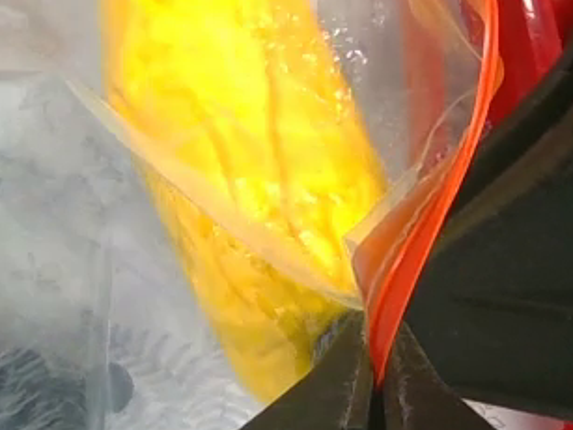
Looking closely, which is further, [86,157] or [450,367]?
[86,157]

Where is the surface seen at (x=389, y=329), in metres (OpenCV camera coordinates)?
(0.018, 0.020, 0.123)

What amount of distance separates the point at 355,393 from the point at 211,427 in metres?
0.23

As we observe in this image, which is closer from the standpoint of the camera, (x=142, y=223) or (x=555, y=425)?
(x=142, y=223)

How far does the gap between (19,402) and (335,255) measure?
0.19 meters

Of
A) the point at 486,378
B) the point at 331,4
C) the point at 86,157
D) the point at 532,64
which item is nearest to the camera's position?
the point at 486,378

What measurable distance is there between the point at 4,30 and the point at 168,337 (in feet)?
0.42

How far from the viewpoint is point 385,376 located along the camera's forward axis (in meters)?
0.11

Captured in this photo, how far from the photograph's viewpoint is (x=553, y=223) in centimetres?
13.0

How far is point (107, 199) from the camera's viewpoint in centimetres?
29.1

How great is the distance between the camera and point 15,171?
28.3 cm

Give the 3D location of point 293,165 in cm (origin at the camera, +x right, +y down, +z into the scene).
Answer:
(0.2, -1.1, 16.6)

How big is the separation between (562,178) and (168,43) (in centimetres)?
9.2

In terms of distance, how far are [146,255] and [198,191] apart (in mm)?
138

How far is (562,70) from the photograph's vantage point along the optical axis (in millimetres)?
149

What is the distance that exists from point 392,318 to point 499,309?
2.9 centimetres

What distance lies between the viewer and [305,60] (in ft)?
0.57

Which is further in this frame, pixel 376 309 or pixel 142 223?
pixel 142 223

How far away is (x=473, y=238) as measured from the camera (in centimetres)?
13.7

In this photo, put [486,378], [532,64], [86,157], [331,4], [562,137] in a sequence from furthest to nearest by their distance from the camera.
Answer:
[331,4], [86,157], [532,64], [486,378], [562,137]

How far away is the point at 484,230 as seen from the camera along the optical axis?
13.6 cm

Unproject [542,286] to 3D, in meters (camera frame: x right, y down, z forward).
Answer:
(0.049, 0.014, 0.136)

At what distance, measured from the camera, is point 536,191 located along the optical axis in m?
0.13
